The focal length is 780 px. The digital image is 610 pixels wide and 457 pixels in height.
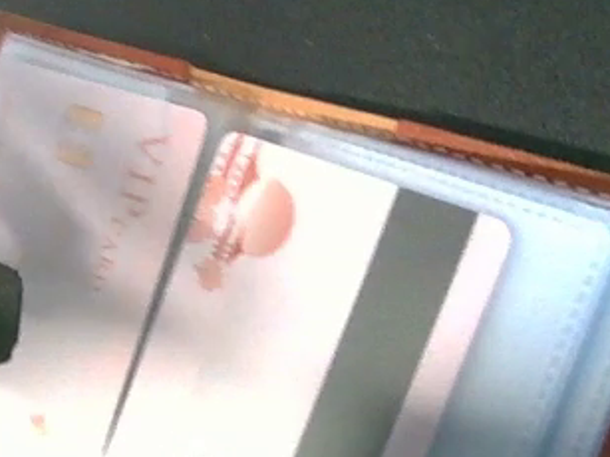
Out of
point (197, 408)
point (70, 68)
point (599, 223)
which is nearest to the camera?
point (599, 223)

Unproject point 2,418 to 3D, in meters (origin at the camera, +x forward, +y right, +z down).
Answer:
(0.144, -0.058, 0.037)

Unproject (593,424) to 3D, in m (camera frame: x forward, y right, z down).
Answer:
(0.100, 0.036, 0.024)

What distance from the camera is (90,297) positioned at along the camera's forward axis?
137mm

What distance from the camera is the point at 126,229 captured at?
0.445 ft

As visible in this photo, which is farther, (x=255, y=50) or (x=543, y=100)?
(x=255, y=50)

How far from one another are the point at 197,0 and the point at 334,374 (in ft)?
0.252

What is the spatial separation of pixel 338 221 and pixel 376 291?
12 mm

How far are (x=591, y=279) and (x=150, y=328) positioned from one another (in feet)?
0.228

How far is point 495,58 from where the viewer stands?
0.121m

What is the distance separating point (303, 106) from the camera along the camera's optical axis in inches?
5.24

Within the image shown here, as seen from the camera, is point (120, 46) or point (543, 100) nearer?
point (543, 100)

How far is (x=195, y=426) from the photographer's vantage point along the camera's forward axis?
12.4cm

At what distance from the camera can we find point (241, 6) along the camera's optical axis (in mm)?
143

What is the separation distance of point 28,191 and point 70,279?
21 millimetres

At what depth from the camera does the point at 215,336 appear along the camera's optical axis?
125 mm

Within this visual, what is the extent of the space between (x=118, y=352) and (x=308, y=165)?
47mm

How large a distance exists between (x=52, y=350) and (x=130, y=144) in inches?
1.61

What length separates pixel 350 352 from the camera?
114 mm

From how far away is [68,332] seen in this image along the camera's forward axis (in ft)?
0.455

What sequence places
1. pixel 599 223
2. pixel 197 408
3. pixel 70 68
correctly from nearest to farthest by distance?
pixel 599 223
pixel 197 408
pixel 70 68

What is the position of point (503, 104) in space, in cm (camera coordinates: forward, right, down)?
(12.0, 2.9, -1.8)

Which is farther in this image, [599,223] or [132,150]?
[132,150]
